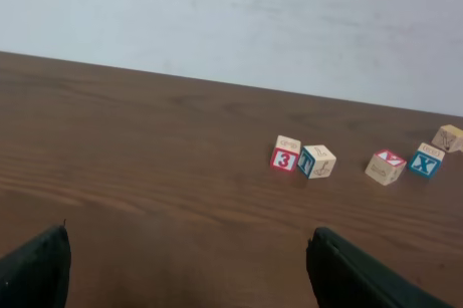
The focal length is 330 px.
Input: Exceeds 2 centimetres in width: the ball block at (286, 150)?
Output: yes
